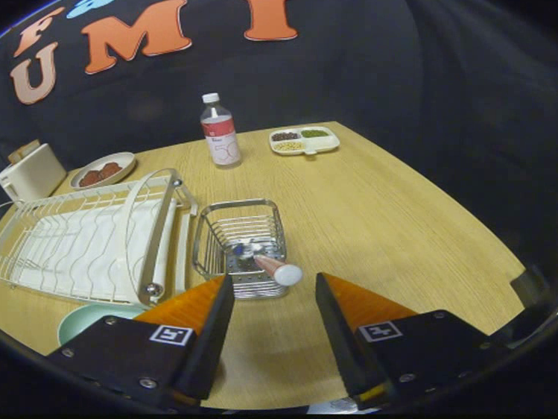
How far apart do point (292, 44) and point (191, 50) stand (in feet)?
0.971

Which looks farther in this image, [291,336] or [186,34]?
[186,34]

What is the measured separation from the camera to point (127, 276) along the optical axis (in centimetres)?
15.2

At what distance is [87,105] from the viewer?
534 millimetres

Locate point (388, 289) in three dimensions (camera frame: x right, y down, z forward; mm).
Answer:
(122, 103, 239)

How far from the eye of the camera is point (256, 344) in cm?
20.4

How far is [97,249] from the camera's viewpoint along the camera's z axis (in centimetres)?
30.0

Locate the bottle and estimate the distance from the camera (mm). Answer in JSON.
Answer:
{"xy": [219, 130], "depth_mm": 419}

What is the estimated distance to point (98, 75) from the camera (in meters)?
0.480

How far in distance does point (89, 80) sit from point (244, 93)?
518mm

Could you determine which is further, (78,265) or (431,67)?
(431,67)

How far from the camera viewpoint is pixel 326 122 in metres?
0.702

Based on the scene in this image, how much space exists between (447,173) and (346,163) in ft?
2.178

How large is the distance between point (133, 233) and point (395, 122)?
91.5 centimetres

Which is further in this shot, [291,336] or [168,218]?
[168,218]

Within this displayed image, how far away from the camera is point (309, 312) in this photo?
0.230 m

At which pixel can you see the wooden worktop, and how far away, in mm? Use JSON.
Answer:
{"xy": [377, 216], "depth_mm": 332}

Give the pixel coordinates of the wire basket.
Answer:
(240,246)

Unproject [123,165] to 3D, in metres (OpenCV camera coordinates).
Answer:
(-0.409, -0.130, 0.540)

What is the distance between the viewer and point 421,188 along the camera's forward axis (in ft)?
1.202
